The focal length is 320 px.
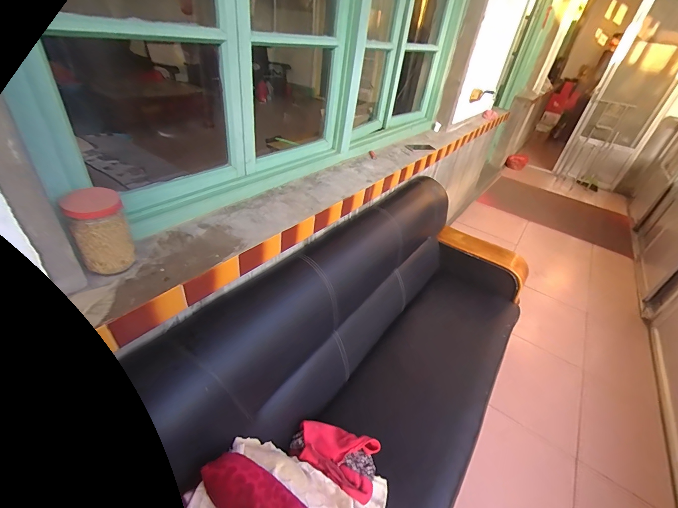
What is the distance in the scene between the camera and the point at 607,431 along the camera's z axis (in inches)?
72.86

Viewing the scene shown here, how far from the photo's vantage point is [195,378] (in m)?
0.742

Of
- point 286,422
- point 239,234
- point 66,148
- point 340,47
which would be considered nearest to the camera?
point 66,148

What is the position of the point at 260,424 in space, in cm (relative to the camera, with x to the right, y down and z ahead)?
(-22.7, 49.1, 91.5)

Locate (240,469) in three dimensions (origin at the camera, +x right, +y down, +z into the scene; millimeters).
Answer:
(-221, 487, 716)

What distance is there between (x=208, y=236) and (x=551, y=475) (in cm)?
186.3

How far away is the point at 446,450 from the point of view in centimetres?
110.3

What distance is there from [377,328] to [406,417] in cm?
40.9

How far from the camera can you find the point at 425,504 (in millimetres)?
977

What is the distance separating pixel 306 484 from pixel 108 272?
2.242 feet

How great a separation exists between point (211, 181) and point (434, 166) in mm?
1615

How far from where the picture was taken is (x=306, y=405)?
3.522 ft

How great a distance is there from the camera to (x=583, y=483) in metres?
1.524

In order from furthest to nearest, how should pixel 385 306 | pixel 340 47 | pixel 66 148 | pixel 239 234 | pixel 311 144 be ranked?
pixel 385 306 → pixel 311 144 → pixel 340 47 → pixel 239 234 → pixel 66 148

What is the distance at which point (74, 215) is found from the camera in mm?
591

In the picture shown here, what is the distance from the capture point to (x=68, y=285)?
0.628m

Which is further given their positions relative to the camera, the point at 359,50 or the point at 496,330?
the point at 496,330

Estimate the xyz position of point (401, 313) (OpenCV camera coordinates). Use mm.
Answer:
(332, 313, 1675)

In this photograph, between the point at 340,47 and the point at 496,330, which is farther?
the point at 496,330

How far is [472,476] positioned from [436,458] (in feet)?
2.215

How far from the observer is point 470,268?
6.098 ft

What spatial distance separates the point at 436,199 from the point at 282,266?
117.7 cm

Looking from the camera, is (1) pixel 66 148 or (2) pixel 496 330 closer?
(1) pixel 66 148
